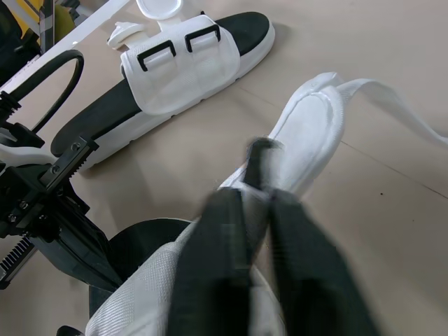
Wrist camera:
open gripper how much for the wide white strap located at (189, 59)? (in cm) 6.9 cm.
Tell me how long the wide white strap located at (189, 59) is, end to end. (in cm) 10.2 cm.
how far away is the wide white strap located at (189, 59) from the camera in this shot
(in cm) 24.7 cm.
